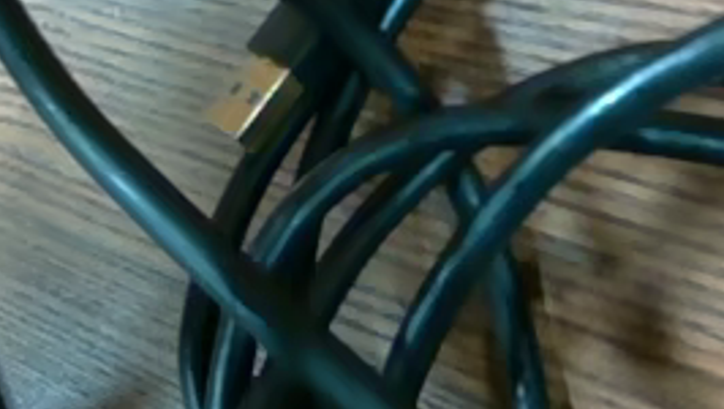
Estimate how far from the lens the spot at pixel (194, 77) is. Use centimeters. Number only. 15.4
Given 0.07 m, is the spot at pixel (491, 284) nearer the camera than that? No
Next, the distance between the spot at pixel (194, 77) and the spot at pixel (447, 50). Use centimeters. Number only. 4.6
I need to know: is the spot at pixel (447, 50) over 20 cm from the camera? No
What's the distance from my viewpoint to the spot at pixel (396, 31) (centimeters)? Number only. 13.1
